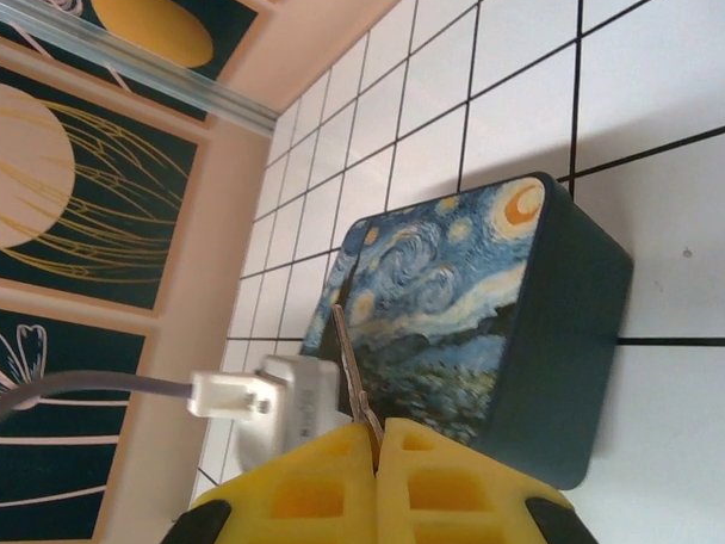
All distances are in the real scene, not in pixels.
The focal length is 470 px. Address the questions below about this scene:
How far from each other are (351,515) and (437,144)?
385 millimetres

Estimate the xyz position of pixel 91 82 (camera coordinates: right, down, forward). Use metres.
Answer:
(-0.444, -0.309, 0.766)

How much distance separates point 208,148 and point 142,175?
0.414 ft

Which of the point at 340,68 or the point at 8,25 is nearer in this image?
the point at 340,68

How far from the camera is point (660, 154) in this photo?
0.791 feet

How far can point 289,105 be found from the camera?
855mm

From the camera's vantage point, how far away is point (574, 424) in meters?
0.21

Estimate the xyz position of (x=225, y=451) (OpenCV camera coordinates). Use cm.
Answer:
(-18.6, 24.5, 64.0)

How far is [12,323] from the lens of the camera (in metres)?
0.67

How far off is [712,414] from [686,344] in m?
0.03

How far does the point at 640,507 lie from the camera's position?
0.676 ft

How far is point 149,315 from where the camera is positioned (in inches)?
30.26

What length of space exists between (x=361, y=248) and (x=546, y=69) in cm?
17.9

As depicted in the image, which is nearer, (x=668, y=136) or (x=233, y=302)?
(x=668, y=136)

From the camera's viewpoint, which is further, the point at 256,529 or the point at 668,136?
the point at 668,136

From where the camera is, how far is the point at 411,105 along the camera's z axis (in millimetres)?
464

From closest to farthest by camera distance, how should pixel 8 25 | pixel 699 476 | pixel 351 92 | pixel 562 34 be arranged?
pixel 699 476 → pixel 562 34 → pixel 351 92 → pixel 8 25

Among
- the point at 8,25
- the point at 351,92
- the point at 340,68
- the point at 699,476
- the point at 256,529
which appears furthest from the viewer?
the point at 8,25

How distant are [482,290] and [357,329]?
0.327ft

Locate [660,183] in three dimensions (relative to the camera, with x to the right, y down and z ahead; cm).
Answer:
(15.1, -4.5, 23.7)

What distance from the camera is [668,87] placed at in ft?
0.81

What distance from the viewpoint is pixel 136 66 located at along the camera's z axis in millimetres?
786

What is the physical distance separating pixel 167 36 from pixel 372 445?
0.84 metres
